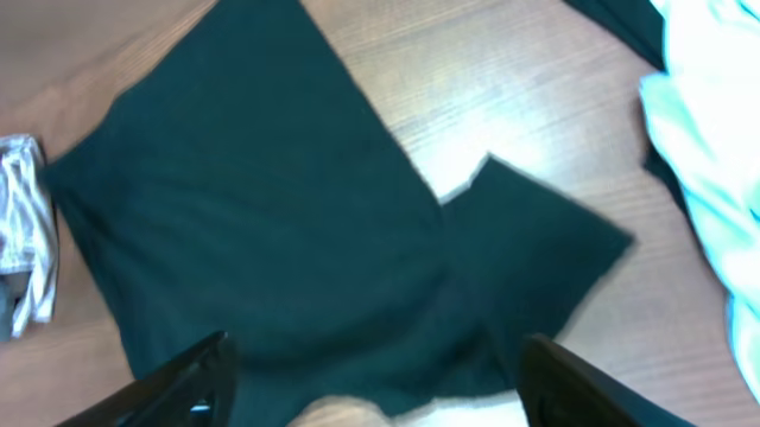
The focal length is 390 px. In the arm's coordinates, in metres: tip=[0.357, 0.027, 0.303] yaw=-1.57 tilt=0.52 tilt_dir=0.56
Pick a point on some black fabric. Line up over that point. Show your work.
Black fabric: at (265, 230)
Going straight down, the gripper lands at: (466, 248)
Offset right in the picture ≈ -0.238 m
Offset up in the picture ≈ 0.013 m
Picture right, in the arm's axes = (cos(yaw), sin(yaw)) = (cos(-1.57), sin(-1.57)) = (0.001, -1.000)
Picture up, in the arm's axes = (-sin(yaw), cos(yaw)) = (1.000, 0.001)
Move = offset right × picture right + offset up × picture up = -0.238 × (0.001, -1.000) + 0.013 × (1.000, 0.001) = (0.013, 0.238) m
Target = tip + move = (0.357, 0.027) + (0.013, 0.238) = (0.370, 0.265) m
Length of the move = √(0.013² + 0.238²) = 0.238 m
Lined up before moving (within 0.02 m)? 0.238 ≥ 0.02, so no
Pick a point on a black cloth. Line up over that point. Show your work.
Black cloth: at (629, 18)
Going straight down, the gripper lands at: (466, 248)
Offset right in the picture ≈ 0.144 m
Offset up in the picture ≈ 0.211 m
Picture right, in the arm's axes = (cos(yaw), sin(yaw)) = (cos(-1.57), sin(-1.57)) = (0.001, -1.000)
Picture up, in the arm's axes = (-sin(yaw), cos(yaw)) = (1.000, 0.001)
Move = offset right × picture right + offset up × picture up = 0.144 × (0.001, -1.000) + 0.211 × (1.000, 0.001) = (0.211, -0.144) m
Target = tip + move = (0.357, 0.027) + (0.211, -0.144) = (0.568, -0.117) m
Length of the move = √(0.211² + (-0.144)²) = 0.255 m
Lined up before moving (within 0.02 m)? 0.255 ≥ 0.02, so no
